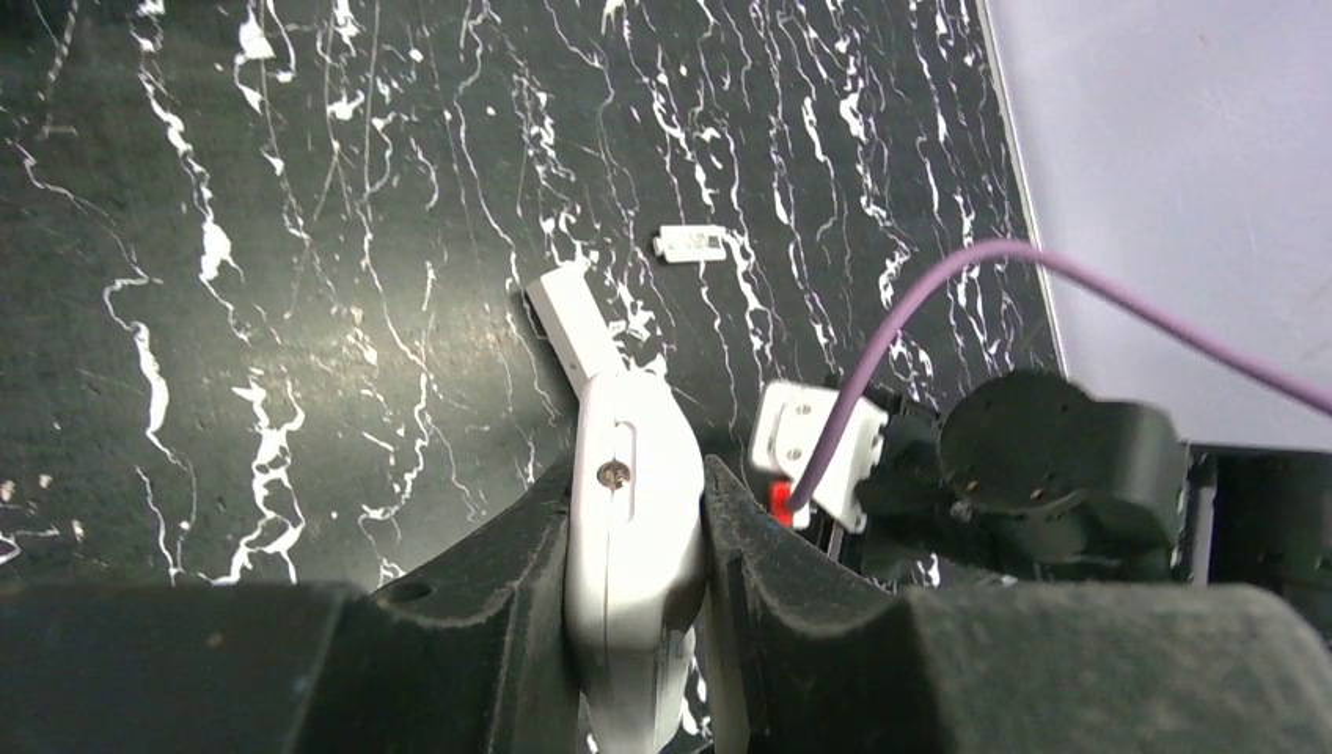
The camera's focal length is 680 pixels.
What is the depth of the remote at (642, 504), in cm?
10.7
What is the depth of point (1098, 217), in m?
0.710
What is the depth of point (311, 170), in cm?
34.4
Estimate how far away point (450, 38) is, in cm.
39.1
